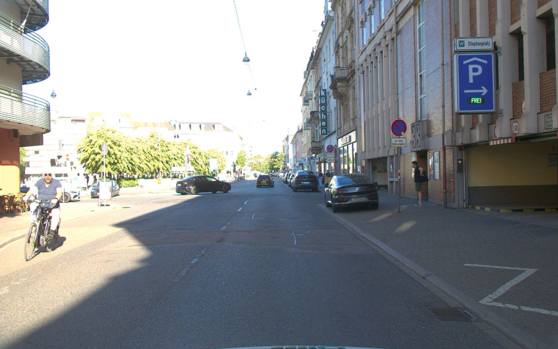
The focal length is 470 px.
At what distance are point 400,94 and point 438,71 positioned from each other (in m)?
5.30

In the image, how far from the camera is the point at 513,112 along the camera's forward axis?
12.9 metres

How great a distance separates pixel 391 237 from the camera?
11333 millimetres

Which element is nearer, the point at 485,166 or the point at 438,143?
the point at 485,166

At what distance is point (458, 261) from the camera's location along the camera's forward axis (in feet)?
26.4

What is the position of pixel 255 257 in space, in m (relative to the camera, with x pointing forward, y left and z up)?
(8.83, 0.53, -1.53)

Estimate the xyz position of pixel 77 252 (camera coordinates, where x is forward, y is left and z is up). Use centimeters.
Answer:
(1045, 458, -170)

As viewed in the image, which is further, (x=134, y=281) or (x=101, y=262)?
(x=101, y=262)

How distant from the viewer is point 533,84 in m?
11.6

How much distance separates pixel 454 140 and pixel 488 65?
431 centimetres

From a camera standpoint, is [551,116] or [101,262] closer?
[101,262]

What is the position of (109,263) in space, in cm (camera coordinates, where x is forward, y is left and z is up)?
(857, 318, -160)

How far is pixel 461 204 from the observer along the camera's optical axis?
1683 cm

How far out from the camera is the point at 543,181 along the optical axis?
1714cm

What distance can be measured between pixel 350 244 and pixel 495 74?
7.51m

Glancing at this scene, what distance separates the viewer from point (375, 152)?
1134 inches

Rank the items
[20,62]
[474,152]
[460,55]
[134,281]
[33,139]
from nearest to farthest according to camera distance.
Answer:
[134,281], [460,55], [474,152], [20,62], [33,139]

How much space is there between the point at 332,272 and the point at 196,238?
4.73 meters

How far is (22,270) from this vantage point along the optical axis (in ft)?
27.9

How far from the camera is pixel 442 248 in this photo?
9.36m

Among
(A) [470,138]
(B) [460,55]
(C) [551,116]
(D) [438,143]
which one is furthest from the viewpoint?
(D) [438,143]

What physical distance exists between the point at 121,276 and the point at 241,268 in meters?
1.87

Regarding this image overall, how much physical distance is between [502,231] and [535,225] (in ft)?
3.07
